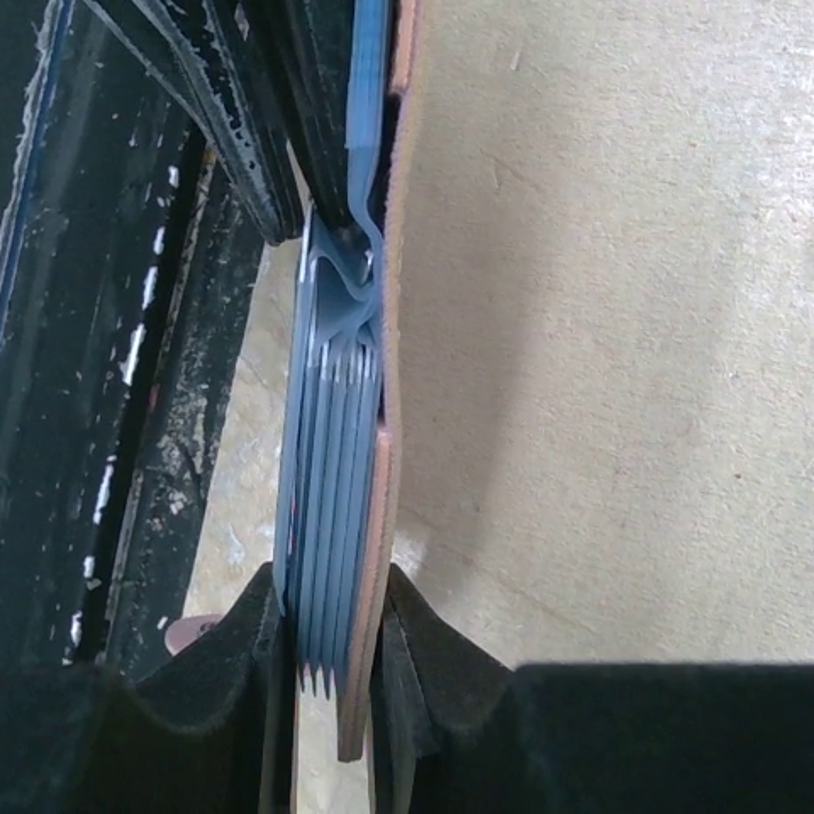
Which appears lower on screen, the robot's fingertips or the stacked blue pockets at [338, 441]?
The robot's fingertips.
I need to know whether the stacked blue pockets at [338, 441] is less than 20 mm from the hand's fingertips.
No.
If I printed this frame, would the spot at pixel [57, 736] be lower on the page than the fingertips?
Yes.
